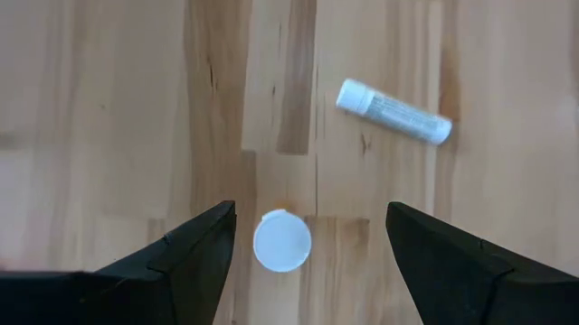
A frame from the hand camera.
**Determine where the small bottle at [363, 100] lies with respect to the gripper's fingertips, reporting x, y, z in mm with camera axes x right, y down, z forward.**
(34, -59, 72)

